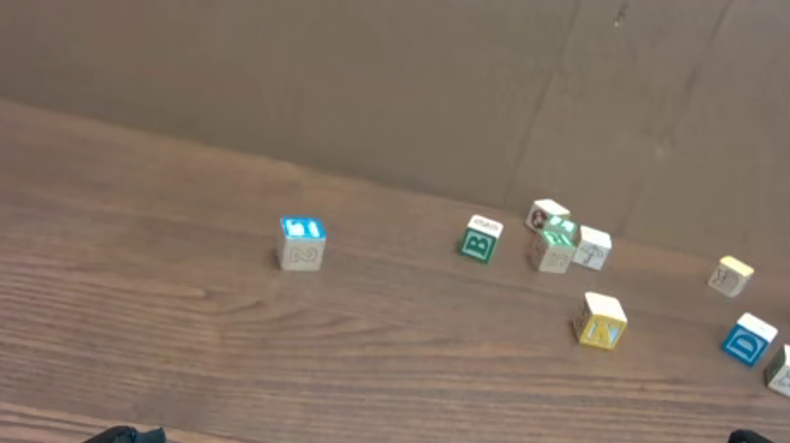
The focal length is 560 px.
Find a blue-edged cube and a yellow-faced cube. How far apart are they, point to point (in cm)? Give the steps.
Blue-edged cube: pixel (751, 337), depth ≈ 47.6 cm
Yellow-faced cube: pixel (601, 320), depth ≈ 43.6 cm
Offset across the image ≈ 14.3 cm
Depth offset = 47.6 − 43.6 = 4.0 cm
Straight-line distance = √(offset across the image² + depth offset²) = √(14.3² + 4.0²) = 14.8 cm
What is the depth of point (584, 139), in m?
0.603
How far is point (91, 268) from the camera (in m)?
0.374
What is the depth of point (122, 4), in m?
0.539
